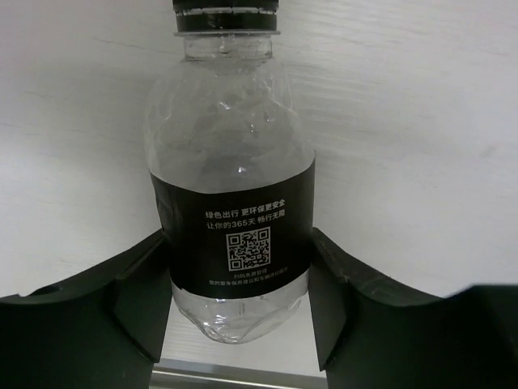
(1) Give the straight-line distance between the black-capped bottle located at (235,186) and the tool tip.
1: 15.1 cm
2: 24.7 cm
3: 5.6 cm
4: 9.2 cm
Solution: 3: 5.6 cm
